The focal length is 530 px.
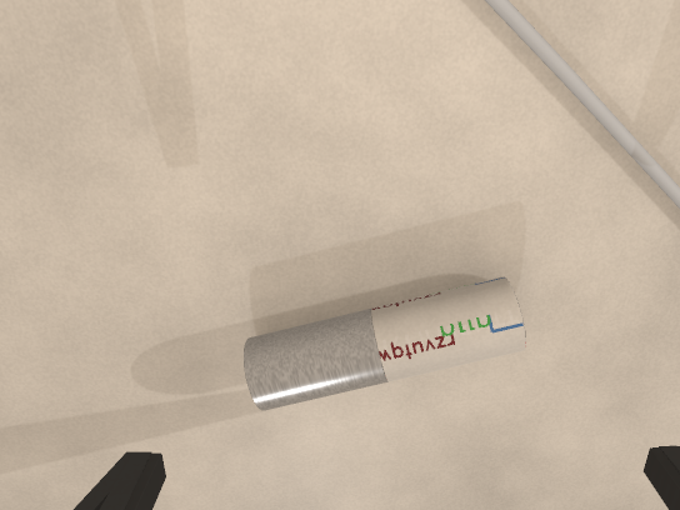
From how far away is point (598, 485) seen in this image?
162 millimetres

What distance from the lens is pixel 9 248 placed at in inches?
4.99

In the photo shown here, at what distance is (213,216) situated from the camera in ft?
0.406

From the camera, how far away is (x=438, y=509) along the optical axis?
165 mm

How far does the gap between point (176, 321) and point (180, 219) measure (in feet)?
0.092

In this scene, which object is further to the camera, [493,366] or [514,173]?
[493,366]

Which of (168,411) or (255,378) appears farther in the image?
(168,411)

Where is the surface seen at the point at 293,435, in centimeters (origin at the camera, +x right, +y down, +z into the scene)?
(-1.3, 5.2, 15.2)

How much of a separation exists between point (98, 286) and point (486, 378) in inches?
4.09

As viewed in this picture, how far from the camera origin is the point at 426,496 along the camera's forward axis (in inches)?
6.41

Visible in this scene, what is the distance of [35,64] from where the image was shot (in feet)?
0.362

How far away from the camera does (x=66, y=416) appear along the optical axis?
5.82 inches

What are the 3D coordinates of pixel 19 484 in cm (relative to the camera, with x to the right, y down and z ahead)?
(-9.4, 6.8, 15.8)

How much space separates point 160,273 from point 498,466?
0.114m

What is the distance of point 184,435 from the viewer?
151 millimetres

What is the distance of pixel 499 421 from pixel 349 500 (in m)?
0.053
